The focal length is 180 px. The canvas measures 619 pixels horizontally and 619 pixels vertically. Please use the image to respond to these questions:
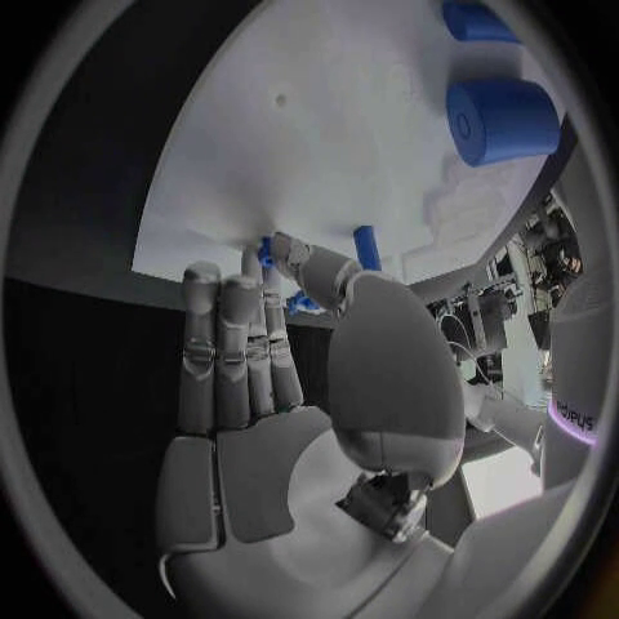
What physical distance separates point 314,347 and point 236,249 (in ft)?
4.024

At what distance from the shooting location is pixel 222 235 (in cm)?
11.6

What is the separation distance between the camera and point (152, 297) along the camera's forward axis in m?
0.224

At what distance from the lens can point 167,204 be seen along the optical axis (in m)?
0.077

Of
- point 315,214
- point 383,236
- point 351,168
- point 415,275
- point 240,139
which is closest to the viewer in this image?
point 240,139

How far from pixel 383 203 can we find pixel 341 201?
0.034 m

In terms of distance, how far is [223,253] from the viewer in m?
0.138

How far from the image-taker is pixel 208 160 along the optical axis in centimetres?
6.5

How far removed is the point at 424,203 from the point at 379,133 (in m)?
0.075

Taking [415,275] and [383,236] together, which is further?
[415,275]

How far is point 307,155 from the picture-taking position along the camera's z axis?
0.076 meters

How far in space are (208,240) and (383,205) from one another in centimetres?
13.6

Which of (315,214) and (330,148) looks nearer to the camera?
(330,148)

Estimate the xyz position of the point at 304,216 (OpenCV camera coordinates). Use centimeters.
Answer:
(0.0, -5.4, 11.9)

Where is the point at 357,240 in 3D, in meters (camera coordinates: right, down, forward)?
(0.040, -0.041, 0.123)

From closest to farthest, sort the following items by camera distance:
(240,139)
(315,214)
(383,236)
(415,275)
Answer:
(240,139), (315,214), (383,236), (415,275)

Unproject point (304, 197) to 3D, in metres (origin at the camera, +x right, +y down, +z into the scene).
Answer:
(0.000, -0.057, 0.103)

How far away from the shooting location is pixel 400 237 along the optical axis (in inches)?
6.27

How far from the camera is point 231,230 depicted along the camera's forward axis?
0.114m

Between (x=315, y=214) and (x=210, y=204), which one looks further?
(x=315, y=214)

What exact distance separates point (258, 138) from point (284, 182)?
0.028m

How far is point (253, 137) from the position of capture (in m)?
0.062

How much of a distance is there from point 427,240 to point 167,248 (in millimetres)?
261
